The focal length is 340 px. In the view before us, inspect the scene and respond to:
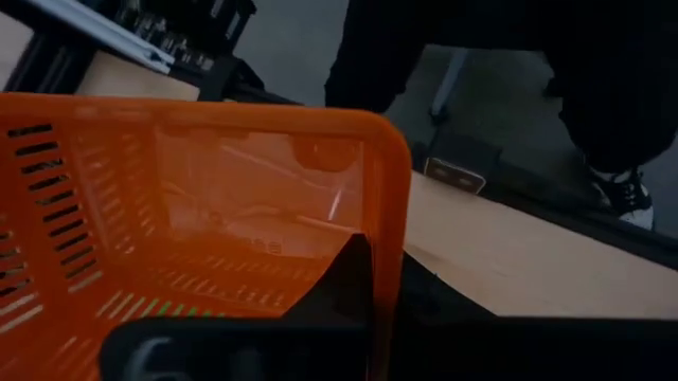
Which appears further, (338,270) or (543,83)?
(543,83)

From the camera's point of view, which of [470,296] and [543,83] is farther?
[543,83]

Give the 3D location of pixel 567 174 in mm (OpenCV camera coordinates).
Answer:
(652, -58, 982)

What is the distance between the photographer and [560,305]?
9.91 inches

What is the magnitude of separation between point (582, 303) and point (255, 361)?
290 mm

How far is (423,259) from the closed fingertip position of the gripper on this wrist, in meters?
0.182

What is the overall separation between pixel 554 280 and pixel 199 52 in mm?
547

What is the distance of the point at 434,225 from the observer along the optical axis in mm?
282

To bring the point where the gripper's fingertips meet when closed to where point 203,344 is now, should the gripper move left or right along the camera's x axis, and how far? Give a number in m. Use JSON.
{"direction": "left", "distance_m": 0.024}

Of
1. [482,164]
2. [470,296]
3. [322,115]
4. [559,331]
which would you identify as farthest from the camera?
[470,296]

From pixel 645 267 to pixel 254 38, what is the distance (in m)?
1.445

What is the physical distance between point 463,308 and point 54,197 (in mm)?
172

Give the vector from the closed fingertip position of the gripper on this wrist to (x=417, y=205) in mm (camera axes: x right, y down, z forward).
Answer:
(54, -9, 178)

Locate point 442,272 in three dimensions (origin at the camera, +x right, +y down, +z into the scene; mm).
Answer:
(81, 63, 274)

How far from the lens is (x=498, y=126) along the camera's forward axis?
1045mm

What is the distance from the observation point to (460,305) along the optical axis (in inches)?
2.51

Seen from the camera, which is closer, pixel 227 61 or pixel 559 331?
pixel 559 331

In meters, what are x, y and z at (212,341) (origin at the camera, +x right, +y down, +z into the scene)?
(-0.013, 0.015, 0.034)

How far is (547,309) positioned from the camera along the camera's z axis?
253mm

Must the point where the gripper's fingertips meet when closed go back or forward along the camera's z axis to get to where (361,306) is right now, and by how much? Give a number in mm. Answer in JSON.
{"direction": "back", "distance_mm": 47}

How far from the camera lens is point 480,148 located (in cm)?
23.5

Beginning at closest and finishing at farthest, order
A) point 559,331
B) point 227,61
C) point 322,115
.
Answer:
point 559,331, point 322,115, point 227,61

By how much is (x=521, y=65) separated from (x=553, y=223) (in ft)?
3.258

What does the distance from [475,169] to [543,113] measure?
973 mm

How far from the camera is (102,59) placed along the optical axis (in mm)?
398

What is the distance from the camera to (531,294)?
0.844 feet

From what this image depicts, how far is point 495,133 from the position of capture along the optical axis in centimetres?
104.3
